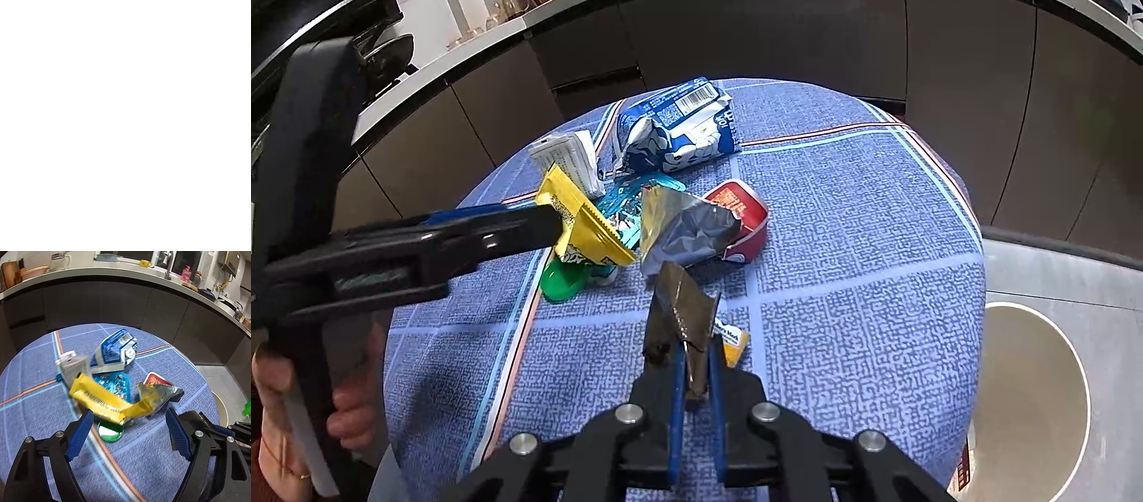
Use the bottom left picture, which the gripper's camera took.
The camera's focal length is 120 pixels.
1. How far into the scene is the silver foil wrapper @ [158, 394], counting from the camera? Tell me briefly.
17.4 cm or so.
2. Between point [226, 379] and the green lid @ [110, 431], which is further from where the shot was taken? Tell me briefly.
Farther: point [226, 379]
3. Do you think the white box @ [72, 365] or the red packet @ [156, 380] is closer to the camera? Answer in a sentence.
Pretty sure it's the white box.
4. Find the difference in distance from the camera, point [200, 351] versus the yellow wrapper @ [102, 401]. Answer in a sentence.
It's 96.7 cm deeper.
5. Give me the direct distance from the red packet @ [156, 380] to the silver foil wrapper @ [158, 394]. Answer in a sentence.
It comes to 5.9 cm.
6. What depth would a depth sensor at the camera report for the blue cloth @ [36, 397]? Tell me briefly.
Depth: 17.5 cm.
